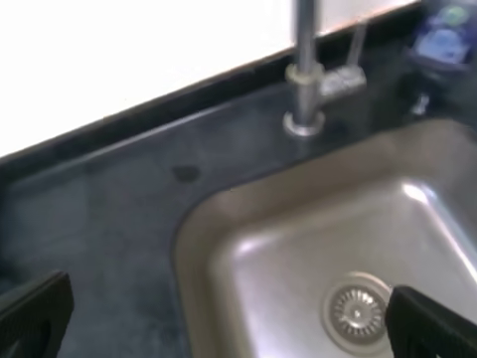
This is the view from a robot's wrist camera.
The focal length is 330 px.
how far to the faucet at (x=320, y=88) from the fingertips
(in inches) about 12.6 inches
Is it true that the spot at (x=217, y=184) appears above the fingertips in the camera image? yes
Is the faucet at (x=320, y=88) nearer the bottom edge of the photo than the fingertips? no
